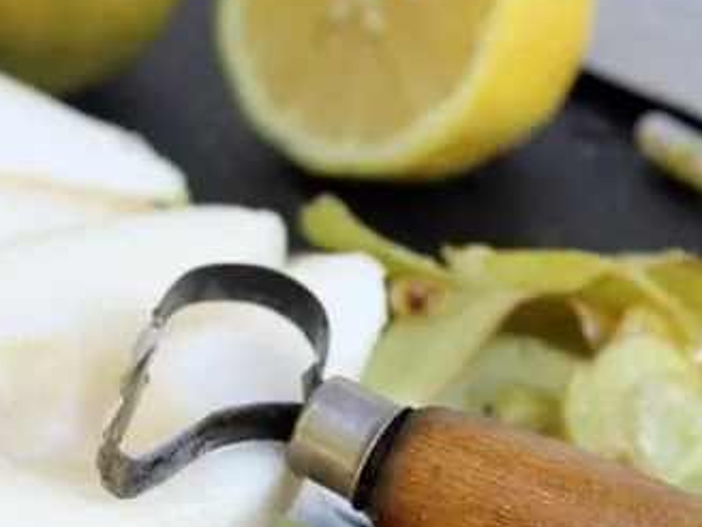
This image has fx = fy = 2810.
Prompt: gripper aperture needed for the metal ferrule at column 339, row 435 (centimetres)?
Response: 1.4 cm

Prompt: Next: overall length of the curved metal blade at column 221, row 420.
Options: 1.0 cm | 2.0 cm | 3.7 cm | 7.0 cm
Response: 3.7 cm

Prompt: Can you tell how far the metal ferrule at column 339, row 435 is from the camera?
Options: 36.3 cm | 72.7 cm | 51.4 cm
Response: 36.3 cm

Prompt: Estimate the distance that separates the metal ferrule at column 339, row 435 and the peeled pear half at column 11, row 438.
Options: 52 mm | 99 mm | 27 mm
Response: 52 mm

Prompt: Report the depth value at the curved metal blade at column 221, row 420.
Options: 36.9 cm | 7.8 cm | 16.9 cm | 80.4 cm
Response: 36.9 cm

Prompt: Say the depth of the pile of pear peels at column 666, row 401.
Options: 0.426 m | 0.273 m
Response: 0.426 m

